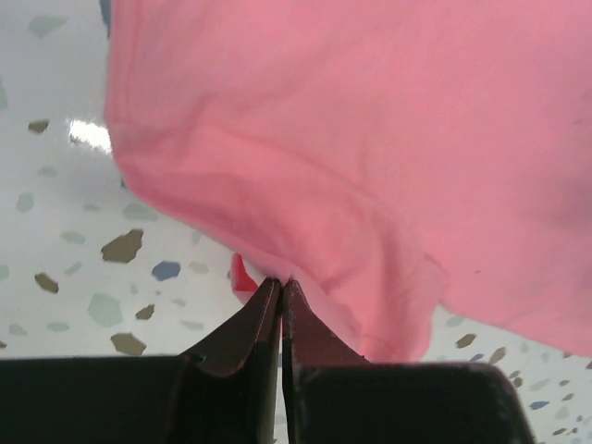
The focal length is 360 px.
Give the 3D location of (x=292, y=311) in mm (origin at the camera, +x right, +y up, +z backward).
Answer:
(-3, -25, -103)

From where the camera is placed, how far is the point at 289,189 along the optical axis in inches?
7.48

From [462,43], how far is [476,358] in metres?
0.229

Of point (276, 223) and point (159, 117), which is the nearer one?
point (159, 117)

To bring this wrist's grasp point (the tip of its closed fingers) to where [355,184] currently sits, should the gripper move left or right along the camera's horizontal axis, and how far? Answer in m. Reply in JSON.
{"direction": "right", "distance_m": 0.037}

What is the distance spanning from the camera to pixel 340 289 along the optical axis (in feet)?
0.731

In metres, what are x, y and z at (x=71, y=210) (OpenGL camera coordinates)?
(-0.114, 0.007, -0.177)

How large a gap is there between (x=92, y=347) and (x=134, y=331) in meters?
0.027

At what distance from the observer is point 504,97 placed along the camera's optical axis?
0.192 metres

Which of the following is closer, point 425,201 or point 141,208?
point 141,208

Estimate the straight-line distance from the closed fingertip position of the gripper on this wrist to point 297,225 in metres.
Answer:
0.057

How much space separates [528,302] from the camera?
0.265m

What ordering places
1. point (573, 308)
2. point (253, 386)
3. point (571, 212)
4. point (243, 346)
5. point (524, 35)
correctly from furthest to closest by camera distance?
point (573, 308), point (571, 212), point (524, 35), point (243, 346), point (253, 386)

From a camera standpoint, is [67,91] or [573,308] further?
[573,308]

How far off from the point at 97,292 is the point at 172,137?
0.099 meters

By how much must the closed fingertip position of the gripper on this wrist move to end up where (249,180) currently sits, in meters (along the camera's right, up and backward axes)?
(-0.019, 0.047, -0.035)

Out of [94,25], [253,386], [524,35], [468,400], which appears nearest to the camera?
[468,400]

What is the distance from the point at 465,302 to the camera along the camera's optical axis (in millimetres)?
252

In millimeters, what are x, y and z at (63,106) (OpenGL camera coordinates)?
(-105, 52, -157)

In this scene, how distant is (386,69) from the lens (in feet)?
0.574

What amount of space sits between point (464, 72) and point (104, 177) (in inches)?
7.36

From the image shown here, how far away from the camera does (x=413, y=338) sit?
0.240 meters

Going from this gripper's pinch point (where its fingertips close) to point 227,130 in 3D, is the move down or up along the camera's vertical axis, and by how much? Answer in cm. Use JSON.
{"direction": "up", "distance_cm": 6.9}

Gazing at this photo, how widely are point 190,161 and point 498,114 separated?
0.543 ft

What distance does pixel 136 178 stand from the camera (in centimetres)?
17.4

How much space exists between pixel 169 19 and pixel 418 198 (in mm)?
154

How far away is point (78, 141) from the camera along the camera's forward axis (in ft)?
0.538
